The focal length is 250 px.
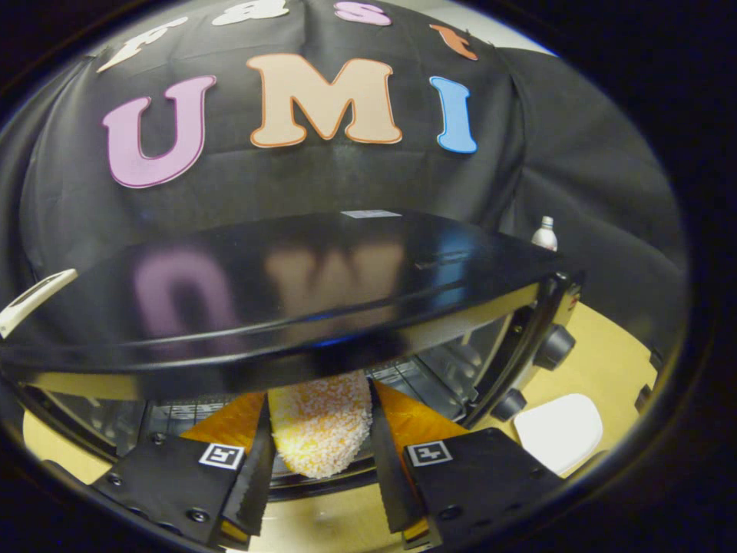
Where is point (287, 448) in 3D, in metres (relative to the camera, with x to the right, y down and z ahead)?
(-0.031, 0.086, 0.081)

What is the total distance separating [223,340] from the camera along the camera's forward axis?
0.05m

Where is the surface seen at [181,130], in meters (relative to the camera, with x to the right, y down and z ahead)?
(-0.374, -0.375, 0.332)

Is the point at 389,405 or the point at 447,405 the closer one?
the point at 389,405

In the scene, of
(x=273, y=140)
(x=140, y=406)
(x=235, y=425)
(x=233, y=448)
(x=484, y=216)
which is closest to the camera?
(x=233, y=448)

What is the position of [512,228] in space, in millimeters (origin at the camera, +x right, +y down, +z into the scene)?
(572, -216, 854)

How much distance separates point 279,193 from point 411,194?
0.33 meters

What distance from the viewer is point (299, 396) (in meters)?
0.10

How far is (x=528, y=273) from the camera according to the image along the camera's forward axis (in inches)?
3.81

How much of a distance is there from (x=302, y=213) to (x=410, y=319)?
518 mm

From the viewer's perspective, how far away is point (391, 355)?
6.4 centimetres

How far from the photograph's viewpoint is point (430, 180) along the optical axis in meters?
0.62

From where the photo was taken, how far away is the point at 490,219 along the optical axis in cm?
76.5

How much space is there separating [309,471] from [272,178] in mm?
548

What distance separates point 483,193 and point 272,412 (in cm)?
83.3

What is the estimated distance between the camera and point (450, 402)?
17.0 cm

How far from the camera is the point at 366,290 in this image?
77mm

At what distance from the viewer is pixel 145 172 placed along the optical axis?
33.5 centimetres

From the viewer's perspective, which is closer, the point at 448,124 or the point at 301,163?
the point at 301,163

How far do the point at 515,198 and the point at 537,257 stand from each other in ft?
2.96

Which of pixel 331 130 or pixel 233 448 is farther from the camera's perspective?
pixel 331 130

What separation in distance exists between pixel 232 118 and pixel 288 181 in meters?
0.22

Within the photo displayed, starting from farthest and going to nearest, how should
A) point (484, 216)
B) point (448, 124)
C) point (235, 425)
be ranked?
point (484, 216)
point (448, 124)
point (235, 425)
